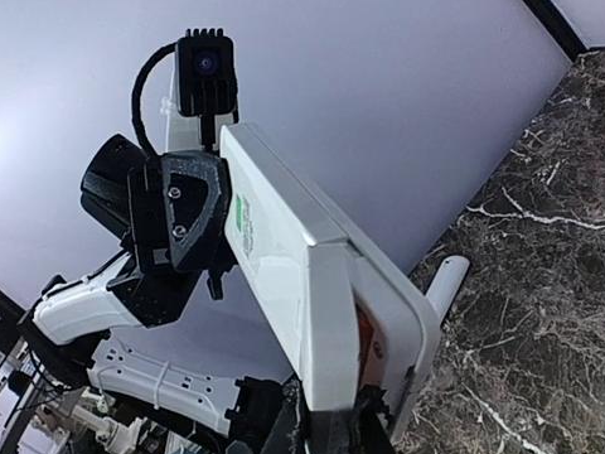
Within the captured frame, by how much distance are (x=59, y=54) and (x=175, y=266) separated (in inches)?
20.91

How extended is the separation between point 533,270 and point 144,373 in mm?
485

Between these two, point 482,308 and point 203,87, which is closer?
point 203,87

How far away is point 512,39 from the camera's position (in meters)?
0.627

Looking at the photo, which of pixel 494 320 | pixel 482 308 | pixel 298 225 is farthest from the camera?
pixel 482 308

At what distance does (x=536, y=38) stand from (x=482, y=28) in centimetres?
11.6

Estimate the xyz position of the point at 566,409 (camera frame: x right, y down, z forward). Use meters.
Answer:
(0.228, 0.164, 0.307)

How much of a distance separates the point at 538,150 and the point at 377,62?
27.9 cm

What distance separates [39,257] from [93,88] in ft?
0.978

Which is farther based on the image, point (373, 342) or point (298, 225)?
point (298, 225)

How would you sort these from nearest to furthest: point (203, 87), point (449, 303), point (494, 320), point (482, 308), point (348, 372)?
point (348, 372) → point (203, 87) → point (494, 320) → point (482, 308) → point (449, 303)

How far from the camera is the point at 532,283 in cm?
43.6

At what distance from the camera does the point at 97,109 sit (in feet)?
1.930

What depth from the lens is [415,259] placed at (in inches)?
28.33

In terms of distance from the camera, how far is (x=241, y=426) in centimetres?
48.2

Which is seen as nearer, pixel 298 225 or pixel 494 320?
pixel 298 225

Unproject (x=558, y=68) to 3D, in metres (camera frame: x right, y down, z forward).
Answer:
(0.465, -0.283, 0.651)

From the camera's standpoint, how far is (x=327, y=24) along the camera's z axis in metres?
0.592

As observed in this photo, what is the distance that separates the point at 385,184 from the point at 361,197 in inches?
1.71

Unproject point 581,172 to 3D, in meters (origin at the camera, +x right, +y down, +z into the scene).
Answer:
(0.349, -0.065, 0.459)

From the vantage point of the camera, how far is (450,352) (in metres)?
0.480

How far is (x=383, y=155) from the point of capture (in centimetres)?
66.0

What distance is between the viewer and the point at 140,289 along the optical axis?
1.141 feet
